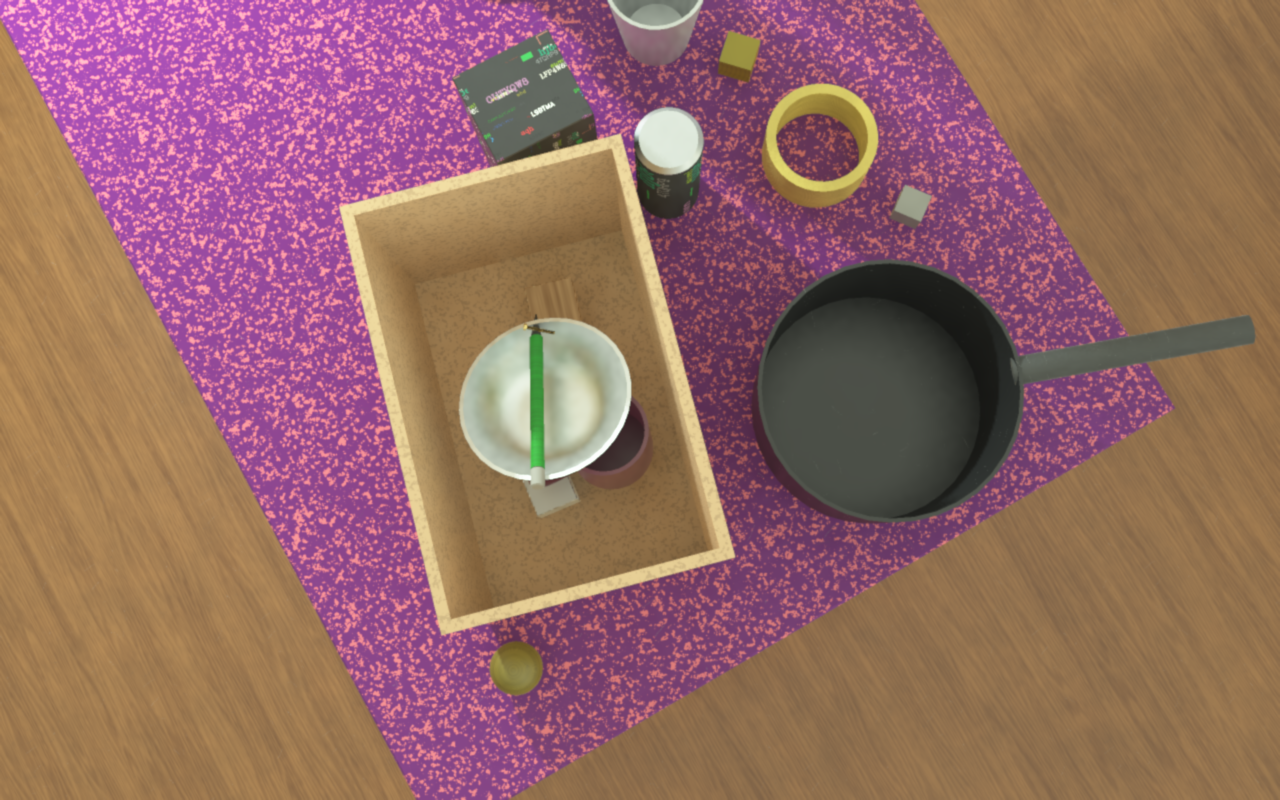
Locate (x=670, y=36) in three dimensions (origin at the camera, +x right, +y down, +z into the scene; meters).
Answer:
(0.025, -0.295, 1.038)

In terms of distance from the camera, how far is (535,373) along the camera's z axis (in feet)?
3.114

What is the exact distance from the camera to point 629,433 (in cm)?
105.0

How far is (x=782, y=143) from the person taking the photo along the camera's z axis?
110.8 centimetres

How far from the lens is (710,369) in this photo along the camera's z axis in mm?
1083

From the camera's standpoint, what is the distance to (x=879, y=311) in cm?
108.3

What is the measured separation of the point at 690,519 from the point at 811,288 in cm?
22.4

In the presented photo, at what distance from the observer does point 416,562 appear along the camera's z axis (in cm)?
106.7

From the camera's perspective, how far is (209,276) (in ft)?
3.614

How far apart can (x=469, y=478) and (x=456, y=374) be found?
0.292 feet

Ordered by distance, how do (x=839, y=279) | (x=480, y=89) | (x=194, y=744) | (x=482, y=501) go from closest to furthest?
(x=480, y=89) → (x=839, y=279) → (x=482, y=501) → (x=194, y=744)

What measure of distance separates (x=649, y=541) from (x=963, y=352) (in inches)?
12.13

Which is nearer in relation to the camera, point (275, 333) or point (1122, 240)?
point (275, 333)

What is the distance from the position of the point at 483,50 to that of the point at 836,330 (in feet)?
1.293

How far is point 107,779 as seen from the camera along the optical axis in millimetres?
1784

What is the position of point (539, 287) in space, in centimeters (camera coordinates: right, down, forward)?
(-8.3, -9.2, 105.2)

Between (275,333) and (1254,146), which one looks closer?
(275,333)
